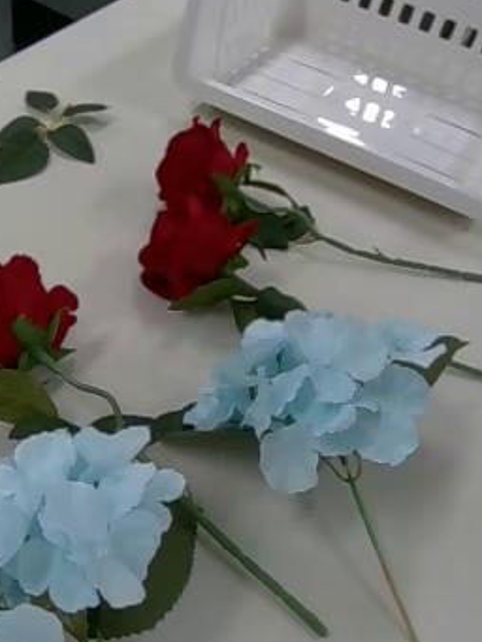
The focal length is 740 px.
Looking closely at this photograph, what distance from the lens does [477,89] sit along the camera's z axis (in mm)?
895

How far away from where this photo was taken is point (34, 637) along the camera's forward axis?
0.913 ft

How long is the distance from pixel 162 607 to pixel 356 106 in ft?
2.064

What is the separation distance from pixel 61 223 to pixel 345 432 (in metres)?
0.330

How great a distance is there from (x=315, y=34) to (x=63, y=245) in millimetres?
507

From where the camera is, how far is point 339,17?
0.928m

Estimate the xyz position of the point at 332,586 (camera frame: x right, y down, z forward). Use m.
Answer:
(0.054, 0.157, 0.430)

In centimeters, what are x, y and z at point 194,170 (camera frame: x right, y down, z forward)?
(-3.9, -12.1, 61.5)

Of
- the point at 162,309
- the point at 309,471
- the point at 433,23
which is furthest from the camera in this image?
the point at 433,23

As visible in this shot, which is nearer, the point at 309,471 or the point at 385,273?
the point at 309,471

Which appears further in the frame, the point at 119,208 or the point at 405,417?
the point at 119,208

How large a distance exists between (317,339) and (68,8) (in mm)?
2147

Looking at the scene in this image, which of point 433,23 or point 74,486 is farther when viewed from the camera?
point 433,23

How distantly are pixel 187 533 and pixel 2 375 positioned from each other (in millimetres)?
148

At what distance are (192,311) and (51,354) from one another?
13.0cm

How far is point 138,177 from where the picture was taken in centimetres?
68.9

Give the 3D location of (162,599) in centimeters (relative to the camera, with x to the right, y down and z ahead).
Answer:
(-4.3, 15.6, 39.9)

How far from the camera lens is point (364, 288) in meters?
0.638

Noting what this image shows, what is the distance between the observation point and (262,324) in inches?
19.13

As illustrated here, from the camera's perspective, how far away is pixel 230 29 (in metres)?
0.821

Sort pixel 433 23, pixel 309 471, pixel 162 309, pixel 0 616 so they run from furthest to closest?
pixel 433 23, pixel 162 309, pixel 309 471, pixel 0 616

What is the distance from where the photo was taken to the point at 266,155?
29.93 inches

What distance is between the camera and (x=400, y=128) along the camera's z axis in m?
0.835
